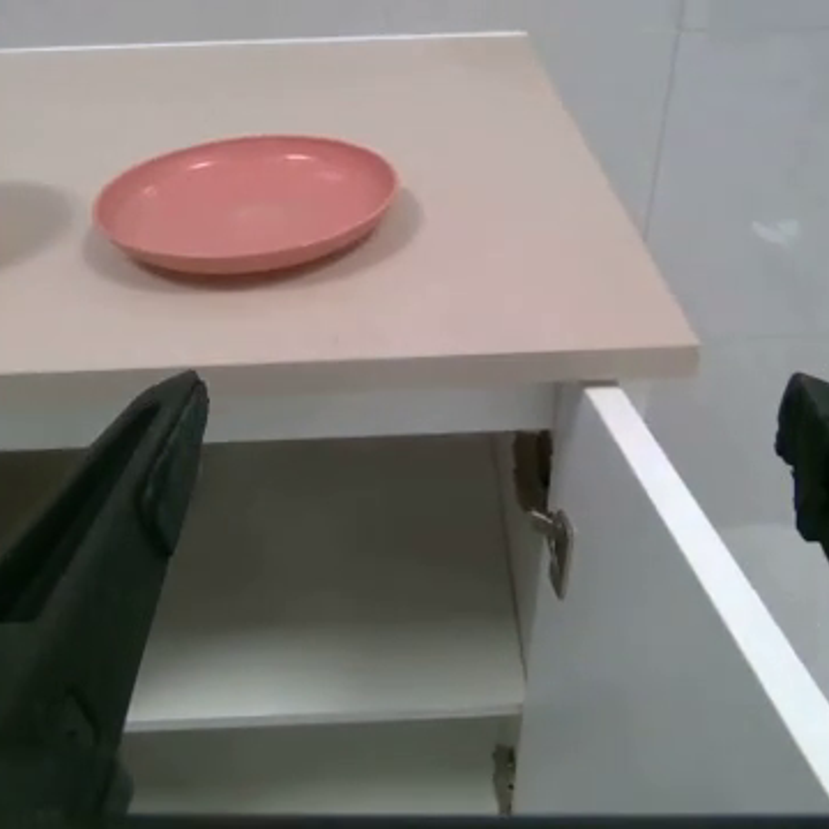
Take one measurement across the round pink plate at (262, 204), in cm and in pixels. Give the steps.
Actual size ~ 16.4 cm
Endpoints: (95, 204), (388, 204)
Apparent size = 388 - 95 = 293 px
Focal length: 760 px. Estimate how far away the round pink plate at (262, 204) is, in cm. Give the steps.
Distance from the camera = focal length * actual size / apparent size = 760 * 16.4 / 293 = 42.5 cm
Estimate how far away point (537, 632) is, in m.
0.49
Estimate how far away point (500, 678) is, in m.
0.60
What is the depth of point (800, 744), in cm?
21.6
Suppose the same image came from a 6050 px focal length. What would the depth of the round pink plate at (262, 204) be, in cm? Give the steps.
Distance from the camera = focal length * actual size / apparent size = 6050 * 16.4 / 293 = 338.6 cm
